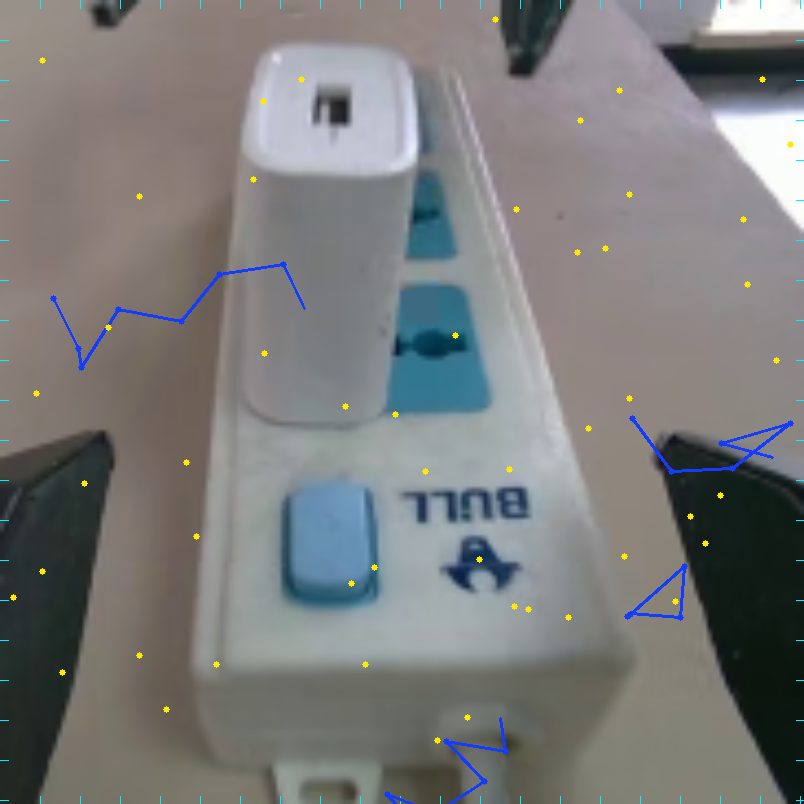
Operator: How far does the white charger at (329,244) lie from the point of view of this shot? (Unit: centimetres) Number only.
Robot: 10.4
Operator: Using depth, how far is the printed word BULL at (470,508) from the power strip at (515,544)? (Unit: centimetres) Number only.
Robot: 0.8
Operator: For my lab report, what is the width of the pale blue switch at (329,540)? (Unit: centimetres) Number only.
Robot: 1.2
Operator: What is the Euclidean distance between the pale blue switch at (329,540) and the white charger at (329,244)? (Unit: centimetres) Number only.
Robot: 3.8
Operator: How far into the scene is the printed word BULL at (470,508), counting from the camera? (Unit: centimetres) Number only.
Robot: 11.7
